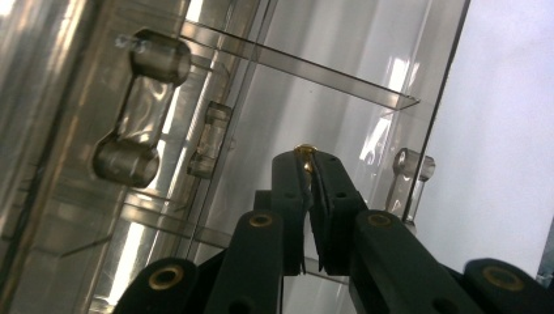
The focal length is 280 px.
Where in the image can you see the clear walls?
[307,92]

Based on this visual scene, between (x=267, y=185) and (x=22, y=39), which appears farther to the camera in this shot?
(x=267, y=185)

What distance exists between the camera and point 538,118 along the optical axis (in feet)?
0.492

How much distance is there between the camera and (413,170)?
10.2cm

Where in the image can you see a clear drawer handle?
(140,109)

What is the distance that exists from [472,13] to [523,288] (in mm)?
155

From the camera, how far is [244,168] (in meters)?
0.145

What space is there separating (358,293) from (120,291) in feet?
0.411

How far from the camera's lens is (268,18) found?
14.8cm

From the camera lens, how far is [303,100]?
0.147m

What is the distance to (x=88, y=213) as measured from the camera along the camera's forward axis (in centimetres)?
6.7

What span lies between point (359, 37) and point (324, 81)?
0.100 ft

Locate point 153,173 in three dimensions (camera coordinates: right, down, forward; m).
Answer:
(-0.029, 0.004, 0.066)

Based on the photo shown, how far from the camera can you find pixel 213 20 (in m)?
0.147

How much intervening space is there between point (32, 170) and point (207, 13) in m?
0.124

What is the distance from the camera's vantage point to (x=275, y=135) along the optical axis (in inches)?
5.75

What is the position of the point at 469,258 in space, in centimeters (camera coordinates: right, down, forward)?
(10.0, 5.3, 14.6)

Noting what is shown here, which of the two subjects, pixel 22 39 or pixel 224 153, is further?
pixel 224 153
